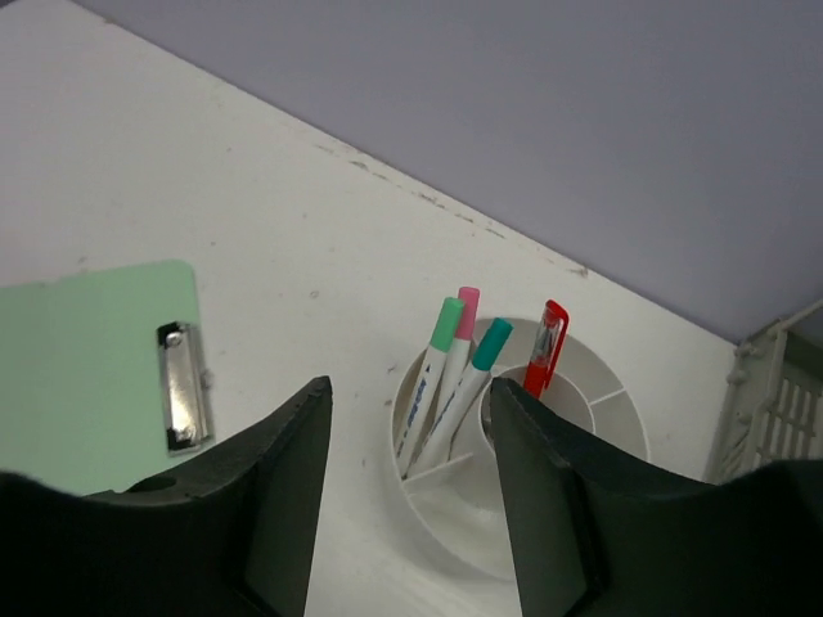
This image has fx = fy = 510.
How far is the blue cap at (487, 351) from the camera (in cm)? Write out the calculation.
Real size ≈ 3.3 cm
Edge pixels: (477, 369), (505, 320)
Size in pixels = sqrt((505 - 477)^2 + (369 - 320)^2) = 56 px
Distance from the camera = focal length * real size / size in pixels = 510 * 3.3 / 56 = 30.1 cm
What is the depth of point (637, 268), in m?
0.437
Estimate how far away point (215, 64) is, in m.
0.506
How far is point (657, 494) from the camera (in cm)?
6.4
